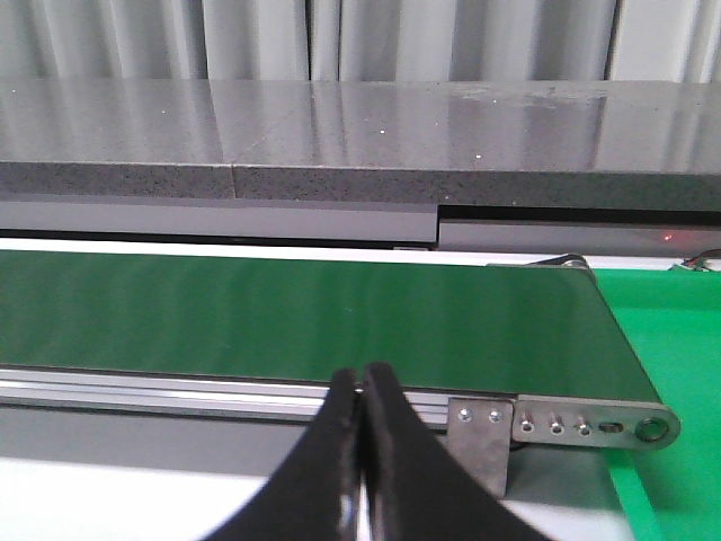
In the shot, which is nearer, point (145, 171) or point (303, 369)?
point (303, 369)

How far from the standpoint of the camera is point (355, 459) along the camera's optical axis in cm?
8.0

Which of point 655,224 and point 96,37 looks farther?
point 96,37

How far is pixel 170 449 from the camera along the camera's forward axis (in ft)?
1.169

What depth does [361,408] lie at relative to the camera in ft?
0.308

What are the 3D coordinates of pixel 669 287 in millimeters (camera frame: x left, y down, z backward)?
(-270, 26, -483)

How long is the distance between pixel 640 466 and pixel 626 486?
0.184 ft

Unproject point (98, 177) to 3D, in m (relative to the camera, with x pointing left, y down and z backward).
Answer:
(0.282, -0.087, -0.611)

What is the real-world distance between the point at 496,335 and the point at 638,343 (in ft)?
0.567

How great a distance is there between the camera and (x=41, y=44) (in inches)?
48.84

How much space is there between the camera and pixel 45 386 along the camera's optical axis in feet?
1.051

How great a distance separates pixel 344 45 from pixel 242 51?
22.5cm

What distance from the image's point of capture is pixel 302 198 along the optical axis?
23.45 inches

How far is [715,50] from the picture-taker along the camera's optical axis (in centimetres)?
103.7

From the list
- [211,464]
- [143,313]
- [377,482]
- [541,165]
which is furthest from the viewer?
[541,165]

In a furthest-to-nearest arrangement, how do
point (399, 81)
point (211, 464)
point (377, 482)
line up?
point (399, 81) → point (211, 464) → point (377, 482)

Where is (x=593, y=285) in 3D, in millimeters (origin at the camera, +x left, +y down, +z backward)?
(-168, 20, -396)

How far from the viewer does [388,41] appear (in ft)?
3.785

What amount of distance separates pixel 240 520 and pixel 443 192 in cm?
52.8

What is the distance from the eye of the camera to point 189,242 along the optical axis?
2.130ft

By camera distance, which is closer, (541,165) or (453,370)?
(453,370)

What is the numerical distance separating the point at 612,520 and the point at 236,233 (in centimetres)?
46.4

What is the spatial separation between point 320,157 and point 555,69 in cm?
72.2
